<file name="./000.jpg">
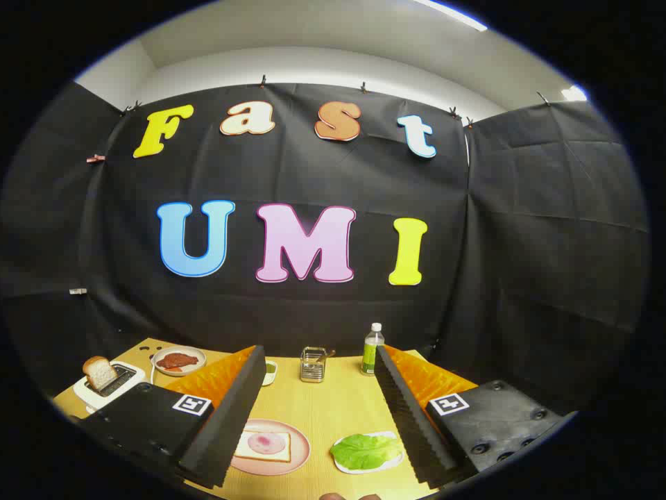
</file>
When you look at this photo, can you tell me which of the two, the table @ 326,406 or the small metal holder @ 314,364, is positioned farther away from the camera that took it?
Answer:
Farther: the small metal holder
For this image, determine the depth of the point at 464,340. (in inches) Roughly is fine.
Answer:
36 inches.
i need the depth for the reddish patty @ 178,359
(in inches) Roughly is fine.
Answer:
22 inches.
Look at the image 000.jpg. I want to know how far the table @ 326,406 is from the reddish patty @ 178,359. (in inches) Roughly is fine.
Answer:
I get 21 inches.
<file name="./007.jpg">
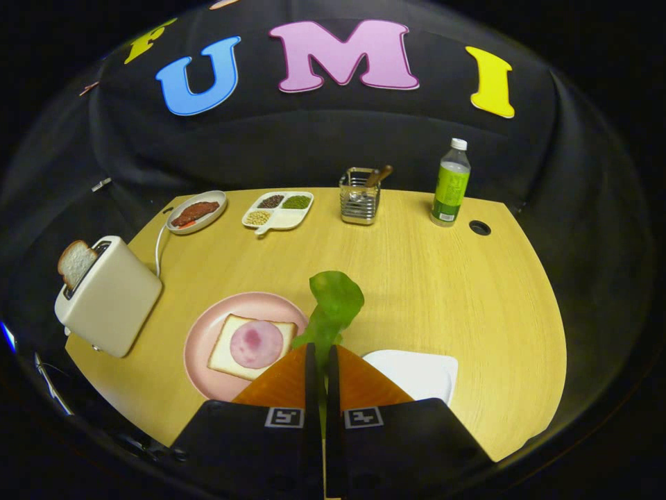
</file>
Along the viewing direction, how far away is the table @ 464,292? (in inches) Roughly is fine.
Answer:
Depth: 13 inches.
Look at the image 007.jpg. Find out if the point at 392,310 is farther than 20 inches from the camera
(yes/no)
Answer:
no
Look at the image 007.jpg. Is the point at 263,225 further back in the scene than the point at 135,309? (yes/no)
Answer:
yes
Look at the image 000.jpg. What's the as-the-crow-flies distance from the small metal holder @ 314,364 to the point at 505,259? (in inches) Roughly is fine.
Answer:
Looks like 37 inches.
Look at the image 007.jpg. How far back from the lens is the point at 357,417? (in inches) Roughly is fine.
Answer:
2 inches or so.
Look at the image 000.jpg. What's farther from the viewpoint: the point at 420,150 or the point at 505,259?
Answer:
It would be the point at 420,150.
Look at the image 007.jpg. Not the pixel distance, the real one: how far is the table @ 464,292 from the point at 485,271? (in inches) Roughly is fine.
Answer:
Estimated: 3 inches.
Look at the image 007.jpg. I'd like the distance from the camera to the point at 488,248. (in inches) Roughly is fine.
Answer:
Looks like 16 inches.
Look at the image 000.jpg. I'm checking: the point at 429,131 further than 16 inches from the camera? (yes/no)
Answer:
yes
